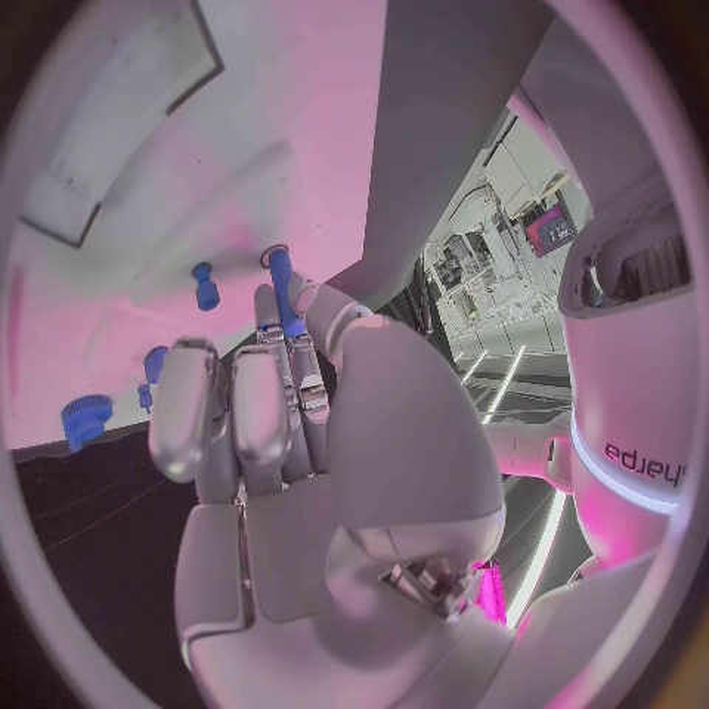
The slim blue plastic peg located at x=281, y=293 sits 0.123 m from the camera.
Out of the spot at pixel x=504, y=237 and the spot at pixel x=460, y=164, the one further from the camera is the spot at pixel x=504, y=237.
The spot at pixel x=217, y=207 is at a depth of 0.071 m.
The distance from the camera to the spot at pixel x=201, y=297 is 0.087 m.
The estimated depth of the spot at pixel x=228, y=328 from the camera is 0.173 m.
The distance of the slim blue plastic peg located at x=281, y=293 from the spot at pixel x=172, y=300 is about 0.074 m.
From the look of it, the spot at pixel x=313, y=232 is 0.137 m from the camera.
